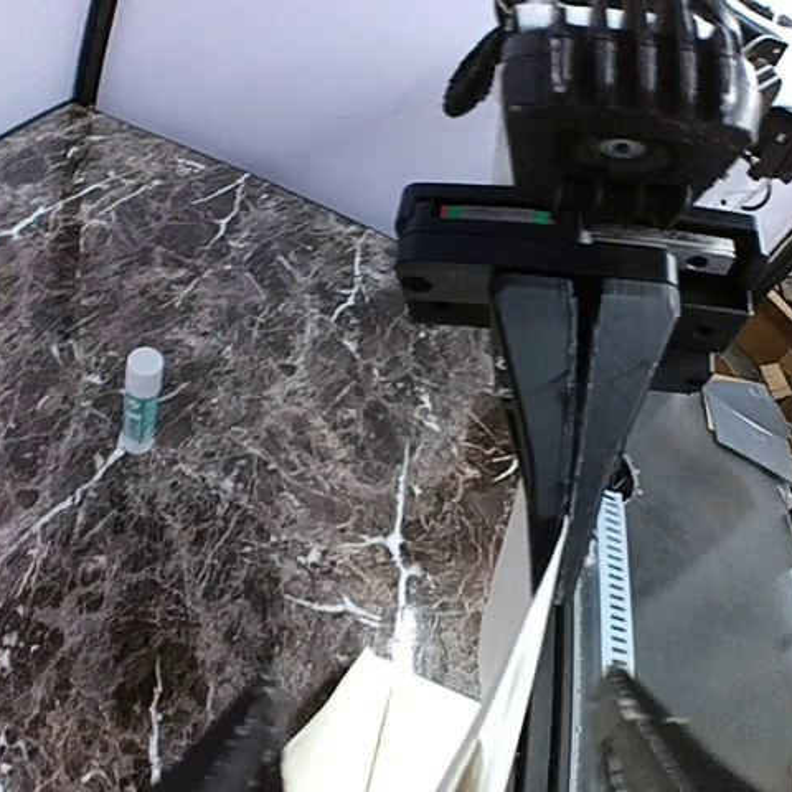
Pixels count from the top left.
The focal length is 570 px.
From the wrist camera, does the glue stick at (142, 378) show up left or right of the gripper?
left

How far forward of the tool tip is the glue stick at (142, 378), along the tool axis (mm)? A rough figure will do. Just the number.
229

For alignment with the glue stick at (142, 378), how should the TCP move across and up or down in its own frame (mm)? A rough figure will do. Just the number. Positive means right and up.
[-177, -30]

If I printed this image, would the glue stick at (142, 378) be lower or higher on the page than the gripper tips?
higher

